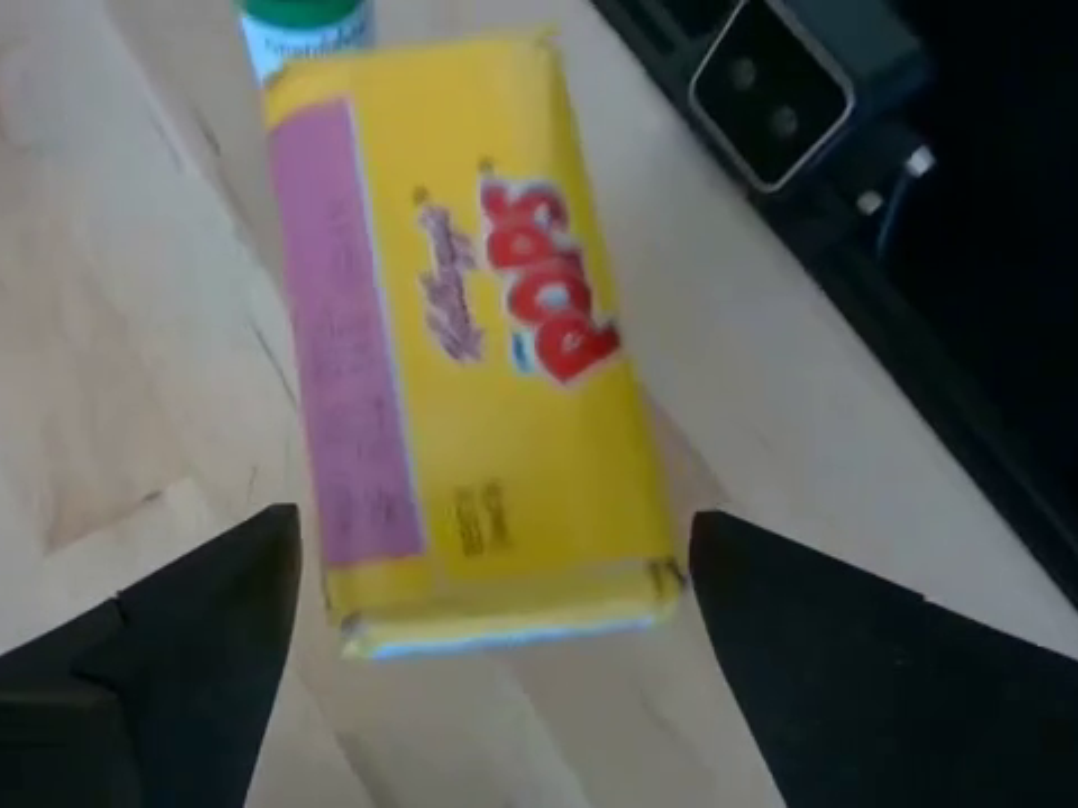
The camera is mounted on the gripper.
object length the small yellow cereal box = 7.5 cm
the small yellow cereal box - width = 3.8 cm
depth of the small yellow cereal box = 7.9 cm
